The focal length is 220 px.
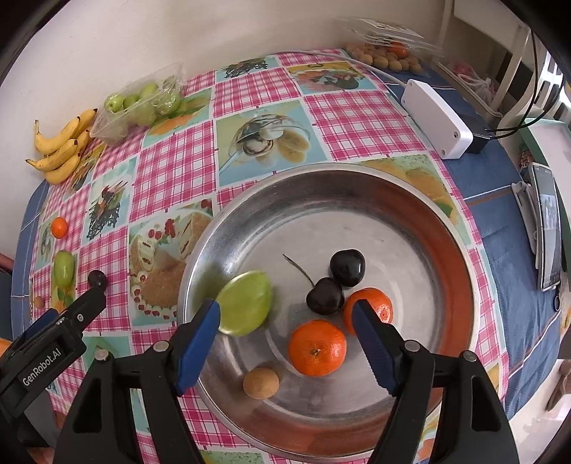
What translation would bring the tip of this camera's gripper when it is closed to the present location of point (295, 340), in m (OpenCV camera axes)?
(0.006, 0.026, 0.005)

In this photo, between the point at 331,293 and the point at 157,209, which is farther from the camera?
the point at 157,209

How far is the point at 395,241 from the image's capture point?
6.78 inches

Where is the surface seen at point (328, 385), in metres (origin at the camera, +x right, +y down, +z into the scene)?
(0.034, 0.110, 0.145)

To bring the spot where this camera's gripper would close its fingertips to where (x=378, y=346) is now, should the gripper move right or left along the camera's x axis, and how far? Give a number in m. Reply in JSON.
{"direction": "right", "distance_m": 0.037}

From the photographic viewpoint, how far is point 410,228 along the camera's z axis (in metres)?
0.166

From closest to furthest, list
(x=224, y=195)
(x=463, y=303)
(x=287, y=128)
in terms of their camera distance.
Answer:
(x=463, y=303) → (x=224, y=195) → (x=287, y=128)

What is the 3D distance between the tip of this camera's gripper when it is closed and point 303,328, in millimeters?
24

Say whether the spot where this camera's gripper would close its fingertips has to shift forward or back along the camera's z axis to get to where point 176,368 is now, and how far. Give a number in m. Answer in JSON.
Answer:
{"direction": "back", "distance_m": 0.067}

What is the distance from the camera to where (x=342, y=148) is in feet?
0.695

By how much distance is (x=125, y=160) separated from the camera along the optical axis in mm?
255

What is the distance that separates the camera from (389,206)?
0.170 meters

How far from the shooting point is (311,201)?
0.185 metres

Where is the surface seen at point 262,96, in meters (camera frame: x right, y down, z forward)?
(-0.031, -0.208, 0.254)

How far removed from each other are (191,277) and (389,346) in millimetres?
138

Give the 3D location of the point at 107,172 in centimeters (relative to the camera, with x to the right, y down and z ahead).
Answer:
(-28.7, -11.8, 25.6)

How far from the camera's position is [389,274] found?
167 mm

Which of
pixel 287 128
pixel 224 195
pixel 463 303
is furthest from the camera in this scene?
pixel 287 128

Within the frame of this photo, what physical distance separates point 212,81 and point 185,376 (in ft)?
1.401

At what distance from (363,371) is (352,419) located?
4.5cm

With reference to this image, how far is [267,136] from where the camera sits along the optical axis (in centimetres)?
22.8

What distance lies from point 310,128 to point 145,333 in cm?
28.4

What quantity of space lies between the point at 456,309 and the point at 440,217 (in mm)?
77

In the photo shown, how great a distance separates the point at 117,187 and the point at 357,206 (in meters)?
0.316

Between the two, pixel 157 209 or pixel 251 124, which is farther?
pixel 251 124

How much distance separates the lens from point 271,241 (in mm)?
185

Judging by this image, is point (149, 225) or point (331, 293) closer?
point (331, 293)
